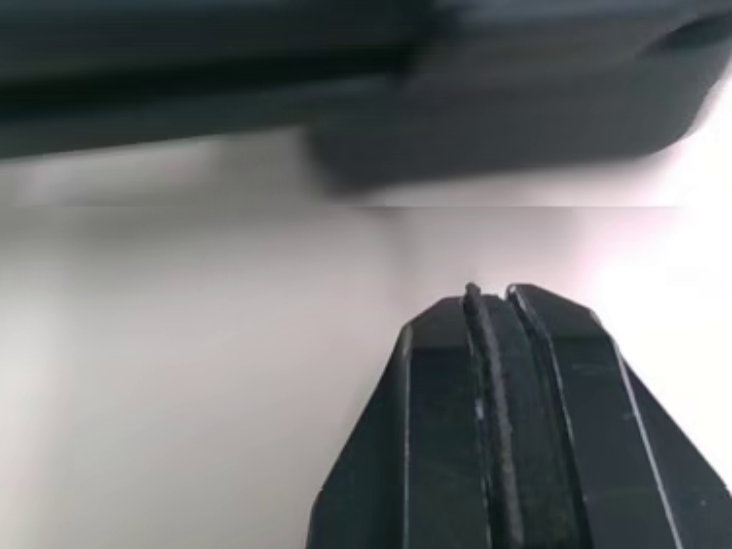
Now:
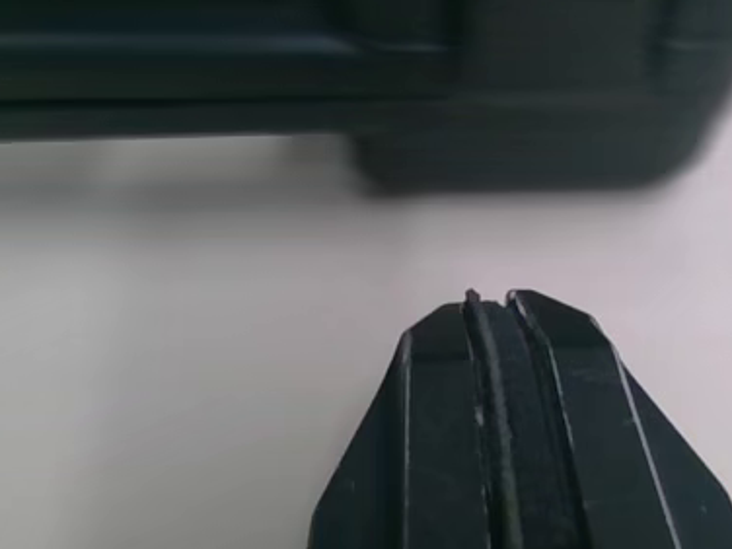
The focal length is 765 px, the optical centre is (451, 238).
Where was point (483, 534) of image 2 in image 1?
on the gripper
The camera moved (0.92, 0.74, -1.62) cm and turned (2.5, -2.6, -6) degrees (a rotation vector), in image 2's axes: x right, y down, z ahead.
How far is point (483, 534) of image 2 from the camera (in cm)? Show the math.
In image 1: it moves with the camera, so can't triangulate
Estimated depth ≈ 5.6 cm
